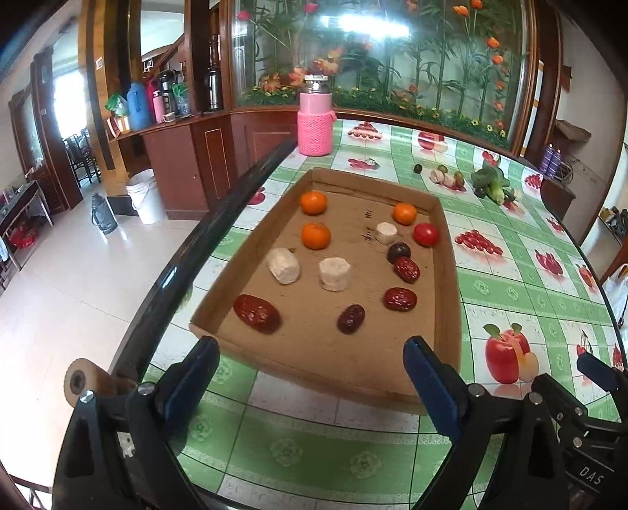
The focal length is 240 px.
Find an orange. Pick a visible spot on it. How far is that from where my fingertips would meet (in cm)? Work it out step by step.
Where the fingertips would meet: pixel (309, 333), depth ≈ 13.1 cm
Orange: pixel (314, 234), depth ≈ 25.9 cm
Forward = object depth − fingertip depth = 25.9 − 13.1 = 12.8 cm
Right of the fingertips ≈ 0.5 cm
Down from the fingertips ≈ -7.3 cm
Distance = √(forward² + right² + down²) = √(12.8² + 0.5² + (-7.3)²) = 14.7 cm
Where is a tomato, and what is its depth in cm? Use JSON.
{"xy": [426, 234], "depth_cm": 27.3}
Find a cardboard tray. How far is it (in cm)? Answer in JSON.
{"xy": [360, 367], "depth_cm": 18.1}
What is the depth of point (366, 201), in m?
0.35
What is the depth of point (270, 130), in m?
1.21
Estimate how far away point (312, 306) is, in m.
0.22
